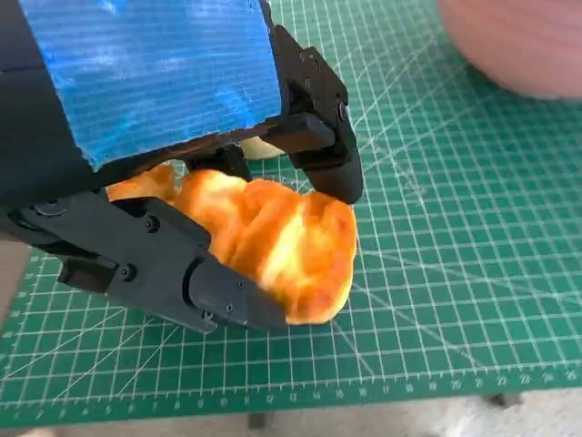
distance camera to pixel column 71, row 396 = 15 cm
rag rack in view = no
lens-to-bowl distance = 19 cm
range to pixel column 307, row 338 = 16 cm
